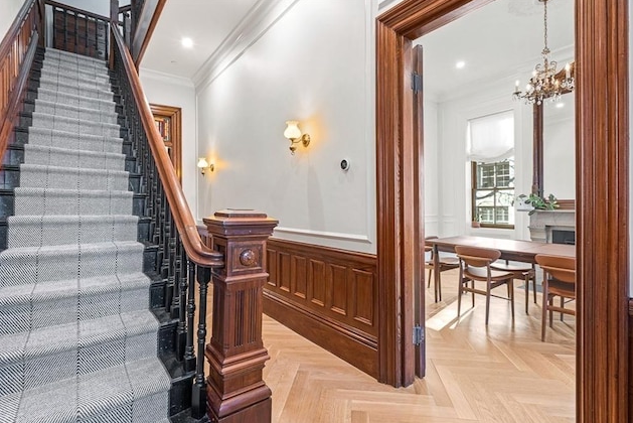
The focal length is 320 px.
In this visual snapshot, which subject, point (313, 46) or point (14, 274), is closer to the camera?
point (14, 274)

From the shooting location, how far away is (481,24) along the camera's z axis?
386cm

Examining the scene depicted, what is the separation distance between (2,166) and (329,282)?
240 cm

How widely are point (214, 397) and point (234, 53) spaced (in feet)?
13.6

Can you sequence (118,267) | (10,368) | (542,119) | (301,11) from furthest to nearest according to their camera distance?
(542,119)
(301,11)
(118,267)
(10,368)

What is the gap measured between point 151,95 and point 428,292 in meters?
5.44

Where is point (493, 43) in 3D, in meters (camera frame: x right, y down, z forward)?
(2.40, -2.27, 4.32)

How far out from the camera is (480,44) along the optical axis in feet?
14.3

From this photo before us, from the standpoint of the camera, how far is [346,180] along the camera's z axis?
2.51 metres

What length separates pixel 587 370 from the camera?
1.22 metres

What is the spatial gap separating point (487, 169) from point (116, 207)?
20.0 feet

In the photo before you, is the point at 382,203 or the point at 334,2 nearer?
the point at 382,203

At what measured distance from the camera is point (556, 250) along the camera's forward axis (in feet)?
10.6

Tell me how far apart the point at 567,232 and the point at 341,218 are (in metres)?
3.82

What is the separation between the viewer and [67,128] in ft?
9.21

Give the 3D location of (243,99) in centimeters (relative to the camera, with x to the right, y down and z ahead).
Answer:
(-95, -145, 411)

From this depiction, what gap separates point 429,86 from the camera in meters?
5.89

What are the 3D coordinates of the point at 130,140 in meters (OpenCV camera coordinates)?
(-1.77, -0.68, 3.03)

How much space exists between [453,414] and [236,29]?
4463 millimetres

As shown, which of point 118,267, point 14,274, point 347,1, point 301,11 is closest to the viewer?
point 14,274

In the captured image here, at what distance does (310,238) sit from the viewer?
2917 mm

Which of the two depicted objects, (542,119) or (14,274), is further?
(542,119)

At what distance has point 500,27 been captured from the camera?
3932mm
